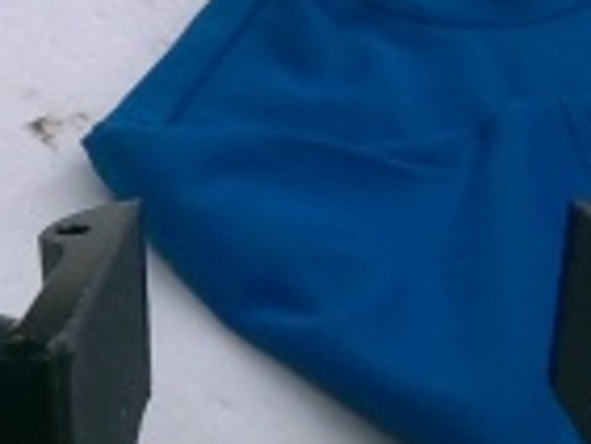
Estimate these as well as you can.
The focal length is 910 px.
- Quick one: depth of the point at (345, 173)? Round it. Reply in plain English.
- The distance from the camera to the point at (345, 173) is 0.19 m.
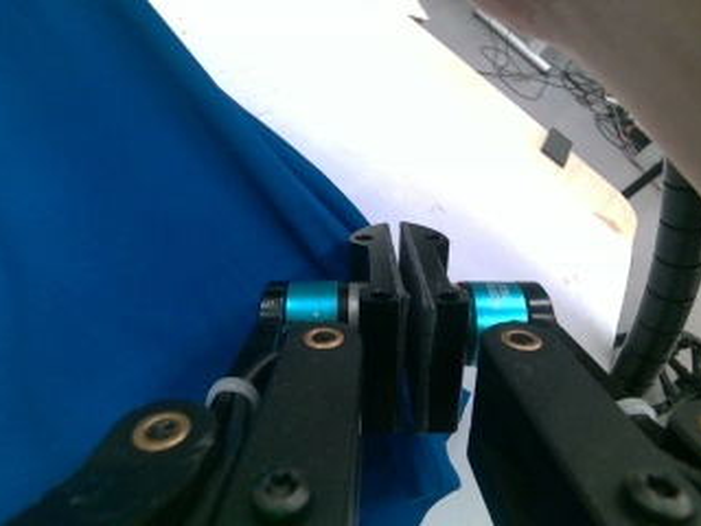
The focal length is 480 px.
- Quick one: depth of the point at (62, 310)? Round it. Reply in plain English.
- The distance from the camera to the point at (62, 310) is 0.10 m.
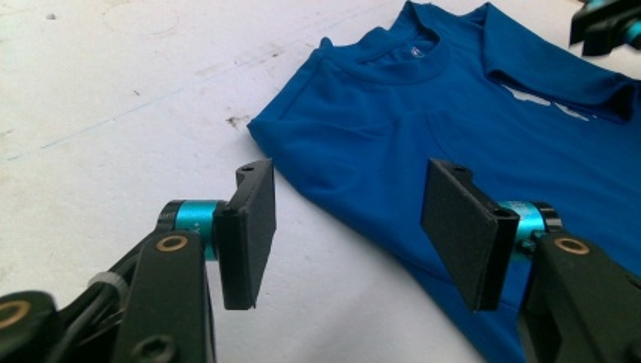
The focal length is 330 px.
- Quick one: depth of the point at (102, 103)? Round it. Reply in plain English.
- The distance from the camera to the point at (102, 103) is 0.18 m.
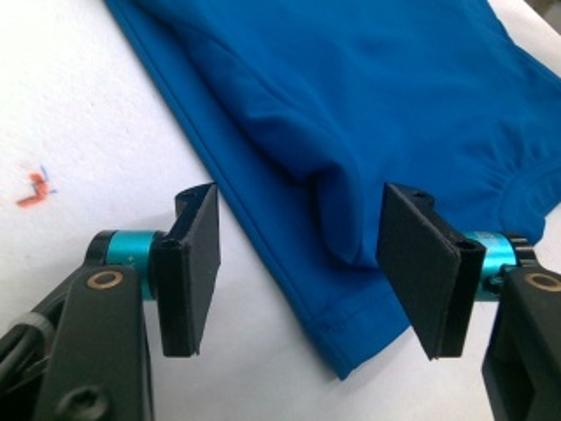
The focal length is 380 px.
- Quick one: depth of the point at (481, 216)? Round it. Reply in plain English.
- The distance from the camera to the point at (481, 216) is 0.19 m.
